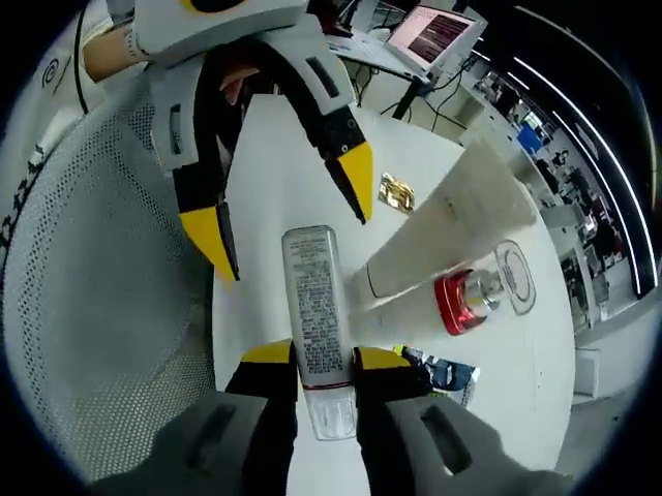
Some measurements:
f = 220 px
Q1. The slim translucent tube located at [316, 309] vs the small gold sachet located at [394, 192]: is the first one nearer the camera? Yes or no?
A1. Yes.

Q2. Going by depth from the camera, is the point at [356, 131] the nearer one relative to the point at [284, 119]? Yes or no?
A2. Yes.

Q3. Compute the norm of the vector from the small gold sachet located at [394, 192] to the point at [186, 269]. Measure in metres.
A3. 0.309

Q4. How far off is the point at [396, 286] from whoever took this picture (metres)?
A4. 0.172

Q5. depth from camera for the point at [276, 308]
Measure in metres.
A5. 0.201

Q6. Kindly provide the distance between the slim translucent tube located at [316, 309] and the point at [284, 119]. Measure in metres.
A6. 0.359

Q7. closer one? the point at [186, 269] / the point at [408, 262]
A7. point at [408, 262]

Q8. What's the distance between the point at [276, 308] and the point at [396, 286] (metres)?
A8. 0.113

